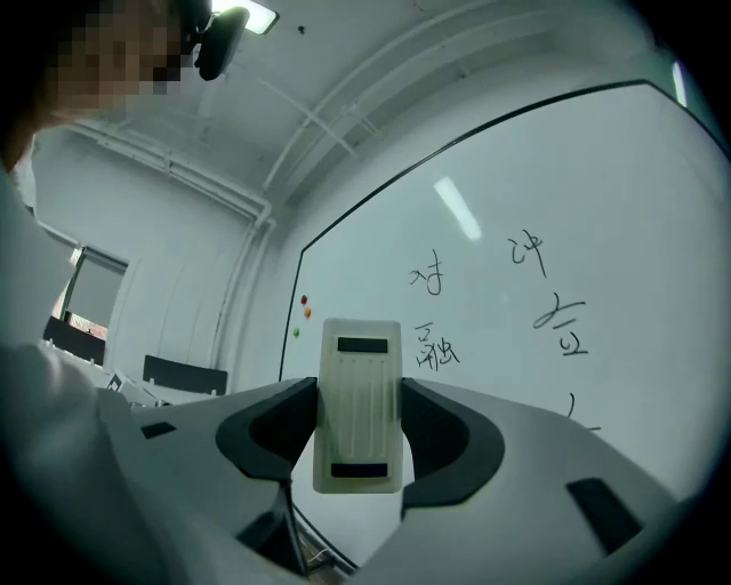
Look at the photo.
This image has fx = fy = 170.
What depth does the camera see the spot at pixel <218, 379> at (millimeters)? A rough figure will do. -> 1236
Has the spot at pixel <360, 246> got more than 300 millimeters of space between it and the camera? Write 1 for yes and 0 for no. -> 1
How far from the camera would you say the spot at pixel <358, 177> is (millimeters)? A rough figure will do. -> 1286
